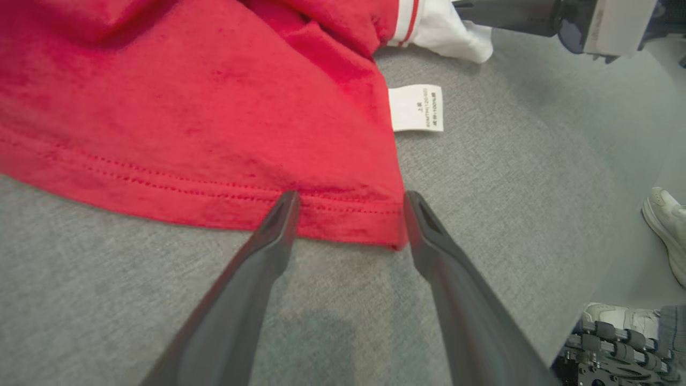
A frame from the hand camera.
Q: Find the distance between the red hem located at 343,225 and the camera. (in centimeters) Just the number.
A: 11.2
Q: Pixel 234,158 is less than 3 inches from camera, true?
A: No
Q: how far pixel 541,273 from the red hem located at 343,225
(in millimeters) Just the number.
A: 118
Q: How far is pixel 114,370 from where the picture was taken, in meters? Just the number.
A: 0.079
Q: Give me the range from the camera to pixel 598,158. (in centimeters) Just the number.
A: 19.5
